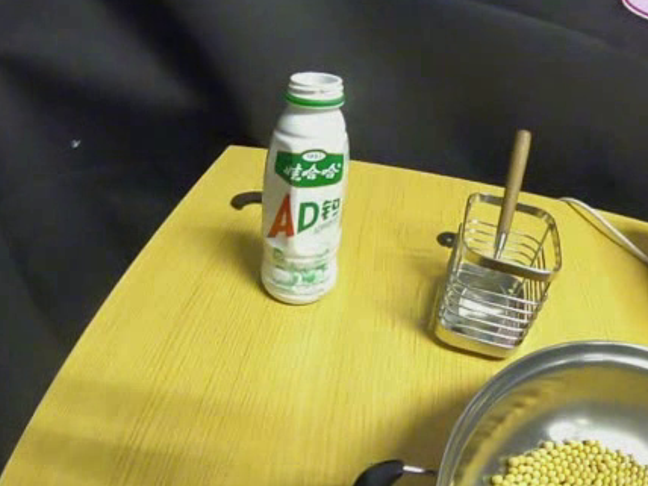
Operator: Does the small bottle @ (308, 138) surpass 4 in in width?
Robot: No
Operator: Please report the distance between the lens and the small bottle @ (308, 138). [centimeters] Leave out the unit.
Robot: 29.7
